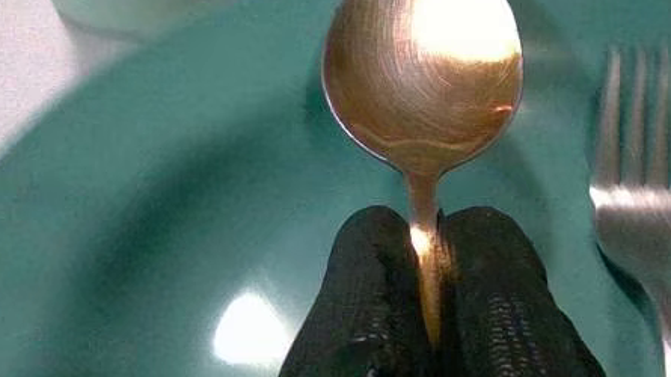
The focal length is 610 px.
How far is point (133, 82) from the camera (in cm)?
13.5
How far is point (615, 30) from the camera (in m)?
0.145
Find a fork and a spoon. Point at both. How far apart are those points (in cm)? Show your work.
Fork: pixel (646, 187), depth: about 13.6 cm
Spoon: pixel (424, 61), depth: about 12.0 cm
Difference in the image plane: about 5.7 cm
Depth difference = 13.6 - 12.0 = 1.6 cm
Total distance = sqrt(difference in the image plane^2 + depth difference^2) = sqrt(5.7^2 + 1.6^2) = 5.9 cm
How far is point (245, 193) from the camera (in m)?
0.139
